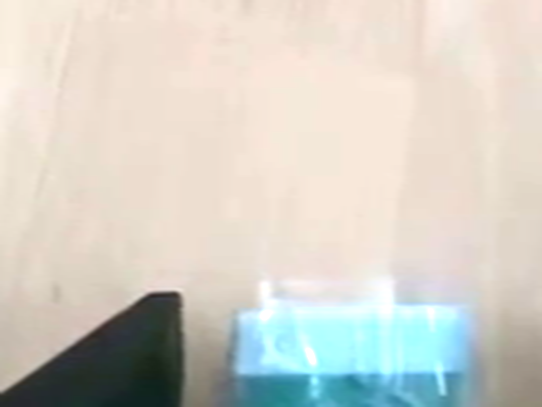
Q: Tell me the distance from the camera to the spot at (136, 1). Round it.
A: Around 5 in.
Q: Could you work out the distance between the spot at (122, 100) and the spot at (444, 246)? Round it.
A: Around 2 in.
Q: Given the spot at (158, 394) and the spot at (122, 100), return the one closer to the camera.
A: The spot at (158, 394).
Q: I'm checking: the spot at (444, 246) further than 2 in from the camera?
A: Yes.
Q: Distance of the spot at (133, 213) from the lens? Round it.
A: Around 5 in.
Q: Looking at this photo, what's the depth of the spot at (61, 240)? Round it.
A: Around 5 in.
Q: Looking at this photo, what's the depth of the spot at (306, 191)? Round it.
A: Around 5 in.
